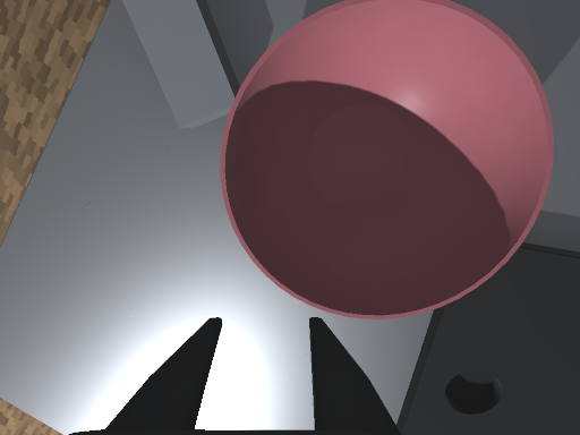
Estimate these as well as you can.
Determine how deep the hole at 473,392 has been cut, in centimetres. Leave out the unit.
1.4

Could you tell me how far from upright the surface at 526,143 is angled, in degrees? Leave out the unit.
8

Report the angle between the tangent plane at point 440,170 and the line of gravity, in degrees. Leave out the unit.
46

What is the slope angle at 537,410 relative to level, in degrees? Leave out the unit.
0

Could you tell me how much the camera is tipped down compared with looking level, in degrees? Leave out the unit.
73

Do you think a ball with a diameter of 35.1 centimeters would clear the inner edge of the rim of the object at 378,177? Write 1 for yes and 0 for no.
0

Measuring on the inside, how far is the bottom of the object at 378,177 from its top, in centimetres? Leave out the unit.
7.6

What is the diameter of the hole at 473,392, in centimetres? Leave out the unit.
4.5

